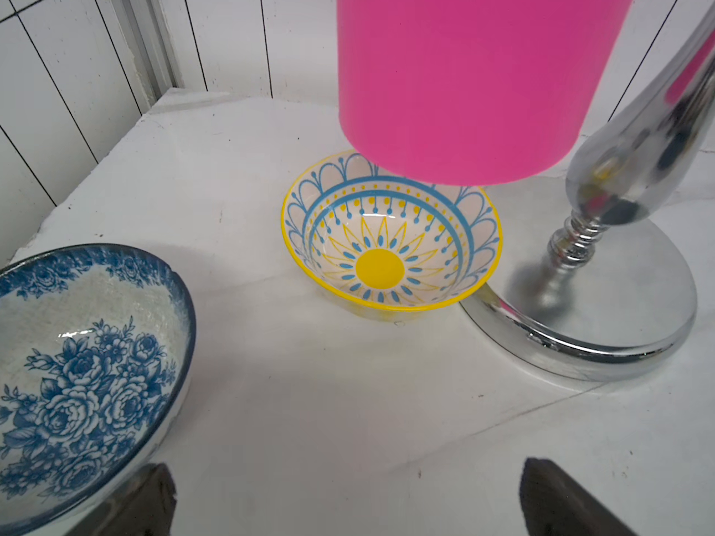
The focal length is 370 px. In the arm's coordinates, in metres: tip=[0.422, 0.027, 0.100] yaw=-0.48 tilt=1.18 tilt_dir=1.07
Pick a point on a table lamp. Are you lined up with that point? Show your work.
Table lamp: at (591, 299)
Where the gripper would land if lowered vertically: (322, 528)
Error right in the image ≈ 0.159 m
Error up in the image ≈ 0.105 m
Image right, in the arm's axes = (cos(yaw), sin(yaw)) = (cos(-0.48), sin(-0.48)) = (0.887, -0.462)
Image up, in the arm's axes = (-sin(yaw), cos(yaw)) = (0.462, 0.887)
Move = error right × image right + error up × image up = 0.159 × (0.887, -0.462) + 0.105 × (0.462, 0.887) = (0.190, 0.020) m
New position = tip + move = (0.422, 0.027) + (0.190, 0.020) = (0.612, 0.047) m
Distance to move = √(0.190² + 0.020²) = 0.191 m
Lined up (within 0.02 m)? 0.191 ≥ 0.02, so no
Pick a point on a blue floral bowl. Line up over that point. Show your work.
Blue floral bowl: at (29, 393)
Where the gripper would land if lowered vertically: (322, 528)
Error right in the image ≈ -0.146 m
Error up in the image ≈ 0.050 m
Image right, in the arm's axes = (cos(yaw), sin(yaw)) = (cos(-0.48), sin(-0.48)) = (0.887, -0.462)
Image up, in the arm's axes = (-sin(yaw), cos(yaw)) = (0.462, 0.887)
Move = error right × image right + error up × image up = -0.146 × (0.887, -0.462) + 0.050 × (0.462, 0.887) = (-0.106, 0.112) m
New position = tip + move = (0.422, 0.027) + (-0.106, 0.112) = (0.316, 0.139) m
Distance to move = √((-0.106)² + 0.112²) = 0.154 m
Lined up to begin with (within 0.02 m)? 0.154 ≥ 0.02, so no
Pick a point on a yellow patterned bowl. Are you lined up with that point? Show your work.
Yellow patterned bowl: at (390, 241)
Where the gripper would land if lowered vertically: (322, 528)
Error right in the image ≈ 0.044 m
Error up in the image ≈ 0.151 m
Image right, in the arm's axes = (cos(yaw), sin(yaw)) = (cos(-0.48), sin(-0.48)) = (0.887, -0.462)
Image up, in the arm's axes = (-sin(yaw), cos(yaw)) = (0.462, 0.887)
Move = error right × image right + error up × image up = 0.044 × (0.887, -0.462) + 0.151 × (0.462, 0.887) = (0.109, 0.114) m
New position = tip + move = (0.422, 0.027) + (0.109, 0.114) = (0.531, 0.141) m
Distance to move = √(0.109² + 0.114²) = 0.158 m
Lined up (within 0.02 m)? 0.158 ≥ 0.02, so no
